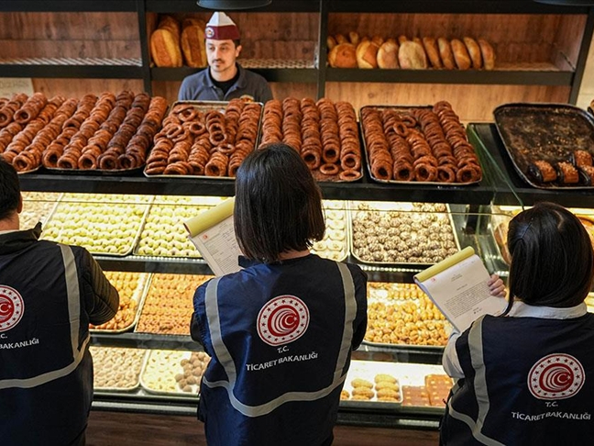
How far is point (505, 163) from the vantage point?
2.75 metres

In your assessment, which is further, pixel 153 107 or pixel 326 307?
pixel 153 107

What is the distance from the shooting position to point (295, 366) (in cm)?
191

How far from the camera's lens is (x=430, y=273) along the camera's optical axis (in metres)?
2.11

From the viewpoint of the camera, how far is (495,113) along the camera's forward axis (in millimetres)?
3084

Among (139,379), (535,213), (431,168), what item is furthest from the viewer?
(139,379)

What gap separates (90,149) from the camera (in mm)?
2649

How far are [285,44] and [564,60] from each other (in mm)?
2327

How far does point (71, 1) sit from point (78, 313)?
3541 mm

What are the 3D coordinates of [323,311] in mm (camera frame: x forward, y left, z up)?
(1854, -80, -275)

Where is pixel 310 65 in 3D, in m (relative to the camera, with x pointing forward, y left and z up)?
(5.07, -0.11, 1.34)

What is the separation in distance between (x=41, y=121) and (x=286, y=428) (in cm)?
199

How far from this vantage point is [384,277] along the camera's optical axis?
2.76 meters

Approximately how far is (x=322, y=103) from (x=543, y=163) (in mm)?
1169

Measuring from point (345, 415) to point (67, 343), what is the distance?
1.36 meters

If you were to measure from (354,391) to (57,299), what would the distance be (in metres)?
1.57

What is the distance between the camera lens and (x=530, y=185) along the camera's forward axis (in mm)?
2551

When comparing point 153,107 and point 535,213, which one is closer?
point 535,213

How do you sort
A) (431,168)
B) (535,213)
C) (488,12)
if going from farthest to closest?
(488,12), (431,168), (535,213)

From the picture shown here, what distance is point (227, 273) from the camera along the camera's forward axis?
2.01 m

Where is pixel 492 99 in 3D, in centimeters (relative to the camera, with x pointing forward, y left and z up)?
(540, -175, 111)

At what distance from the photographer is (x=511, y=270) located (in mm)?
1786
